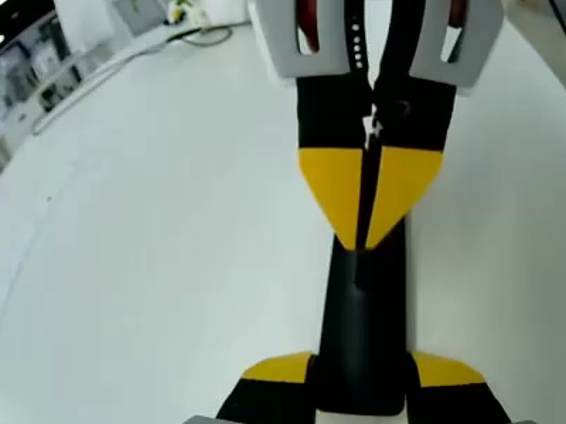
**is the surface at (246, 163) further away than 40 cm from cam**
no

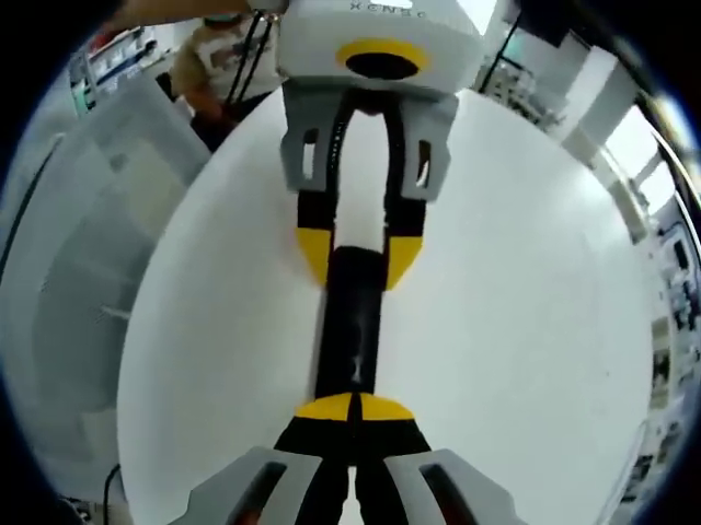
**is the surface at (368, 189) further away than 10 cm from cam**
yes

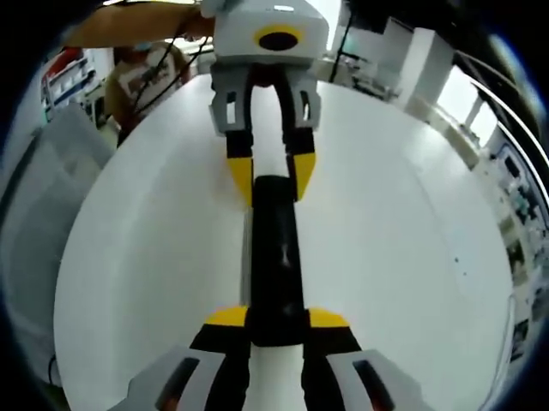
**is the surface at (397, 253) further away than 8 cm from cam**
yes

